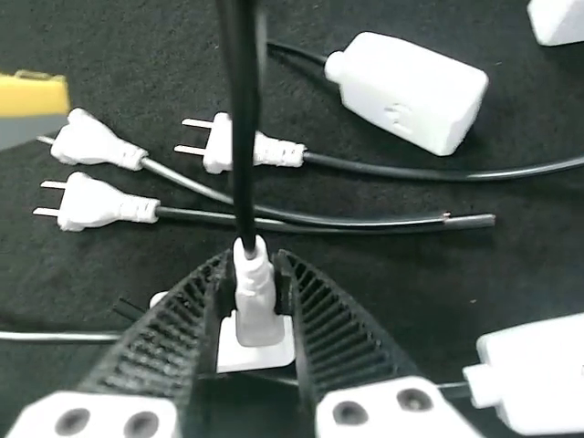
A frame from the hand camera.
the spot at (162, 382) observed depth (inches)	3.2
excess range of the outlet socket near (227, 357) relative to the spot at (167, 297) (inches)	1.1
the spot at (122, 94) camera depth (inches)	7.7
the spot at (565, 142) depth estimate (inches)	5.9
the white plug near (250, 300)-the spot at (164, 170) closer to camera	white plug near (250, 300)
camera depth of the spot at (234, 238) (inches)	6.5
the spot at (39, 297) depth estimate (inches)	7.0
